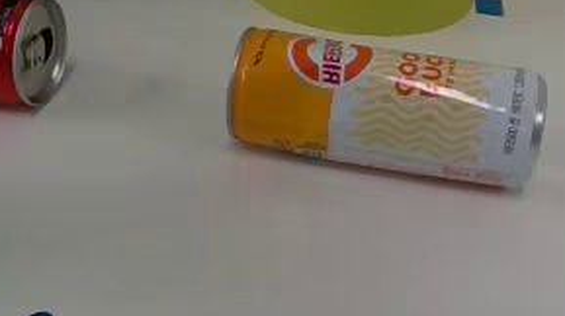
Before I do anything, I need to know how wide the can at (335, 100) is. I need it in cm.
Answer:
Maybe 5.0 cm.
Okay, and how long is the can at (335, 100)? I need it in cm.
Answer:
I make the can at (335, 100) about 13.1 cm.
Give the depth of the can at (335, 100) relative to the camera. I need it in cm.
Answer:
That's 32.2 cm.
